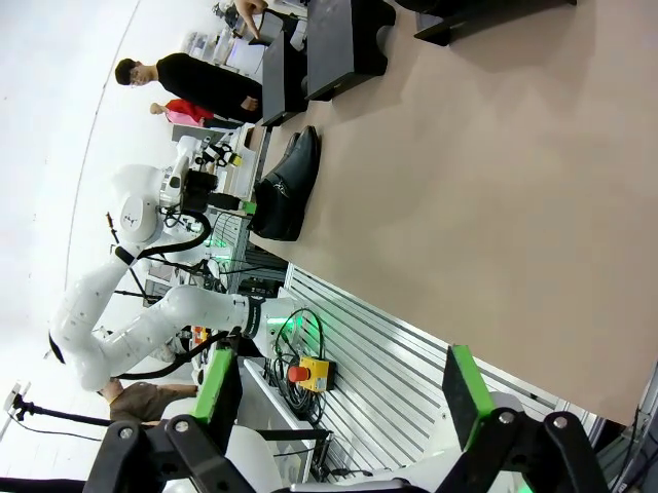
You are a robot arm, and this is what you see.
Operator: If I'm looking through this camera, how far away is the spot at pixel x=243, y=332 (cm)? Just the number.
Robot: 105.4
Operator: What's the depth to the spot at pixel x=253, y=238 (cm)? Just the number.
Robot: 120.3
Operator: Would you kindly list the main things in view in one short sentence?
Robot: There are black dress shoes, black boxes, a brown tabletop, a white robot arm, cables, a stop button, gripper fingers and some people.
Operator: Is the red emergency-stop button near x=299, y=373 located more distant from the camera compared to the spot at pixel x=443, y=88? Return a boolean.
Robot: true
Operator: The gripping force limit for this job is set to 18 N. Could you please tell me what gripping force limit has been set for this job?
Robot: 18 N.
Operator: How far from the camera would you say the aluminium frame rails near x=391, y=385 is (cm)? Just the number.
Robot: 67.8
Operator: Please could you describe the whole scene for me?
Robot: The view is turned on its side and shows a bright indoor workspace with a broad brown work surface holding dark footwear and black boxes. A white robot arm is mounted beside it on a ridged metal base, near a yellow and red control box and coiled cables. People are standing in the background, and black gripper fingers with green pads reach in from the bottom edge.
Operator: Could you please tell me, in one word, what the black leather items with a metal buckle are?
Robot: Shoes.
